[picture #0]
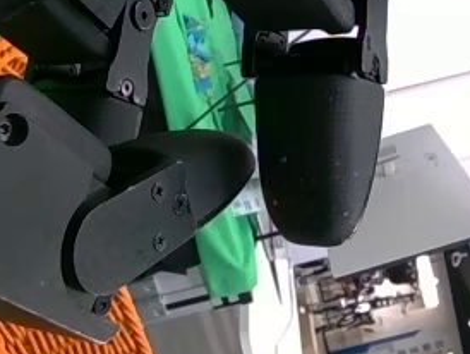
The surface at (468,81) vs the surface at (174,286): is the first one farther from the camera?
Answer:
yes
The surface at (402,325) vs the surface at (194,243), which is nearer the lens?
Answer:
the surface at (194,243)
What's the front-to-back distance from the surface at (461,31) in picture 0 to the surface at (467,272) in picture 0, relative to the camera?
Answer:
2.76 meters
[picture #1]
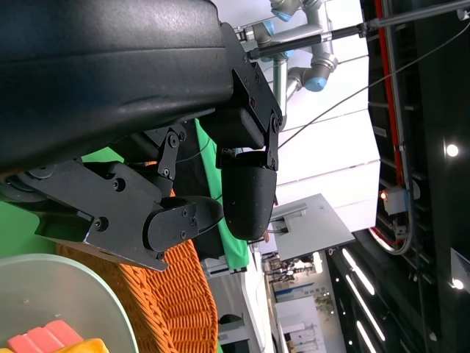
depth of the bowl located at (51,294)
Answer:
0.19 meters
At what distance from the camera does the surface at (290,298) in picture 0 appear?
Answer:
1.70 meters
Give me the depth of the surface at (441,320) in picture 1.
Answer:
3.96 meters
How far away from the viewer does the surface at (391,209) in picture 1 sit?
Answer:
3.89 meters
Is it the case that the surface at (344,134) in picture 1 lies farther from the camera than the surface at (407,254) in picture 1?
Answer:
no
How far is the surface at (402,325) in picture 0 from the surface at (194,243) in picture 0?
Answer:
3.82 meters
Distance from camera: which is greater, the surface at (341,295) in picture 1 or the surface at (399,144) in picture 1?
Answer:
the surface at (341,295) in picture 1
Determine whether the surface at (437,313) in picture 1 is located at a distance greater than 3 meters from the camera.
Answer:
yes
